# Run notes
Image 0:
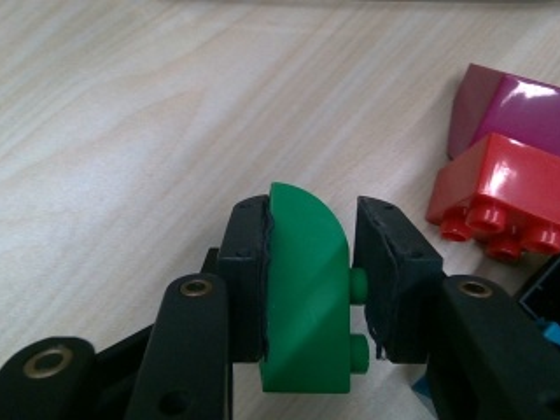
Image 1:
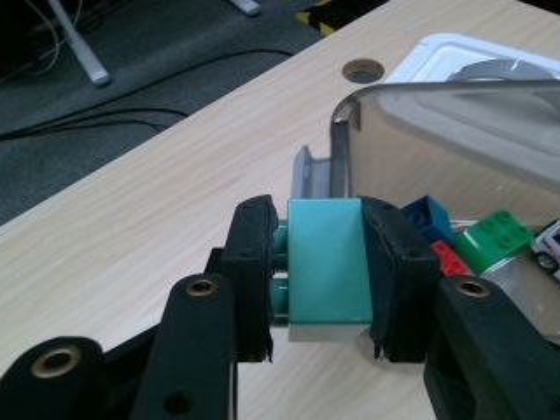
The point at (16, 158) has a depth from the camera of 1364 mm.
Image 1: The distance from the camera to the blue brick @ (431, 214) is 290 mm.
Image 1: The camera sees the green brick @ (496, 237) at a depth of 285 mm.
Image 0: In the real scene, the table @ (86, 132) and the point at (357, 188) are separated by 94 mm, point to point.
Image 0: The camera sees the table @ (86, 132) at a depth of 128 mm.
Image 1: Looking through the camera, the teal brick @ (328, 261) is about 95 mm away.
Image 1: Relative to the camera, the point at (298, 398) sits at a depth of 260 mm.
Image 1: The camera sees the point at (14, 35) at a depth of 1663 mm.
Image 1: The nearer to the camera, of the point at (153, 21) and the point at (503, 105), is the point at (503, 105).
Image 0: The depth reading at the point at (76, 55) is 135 mm.
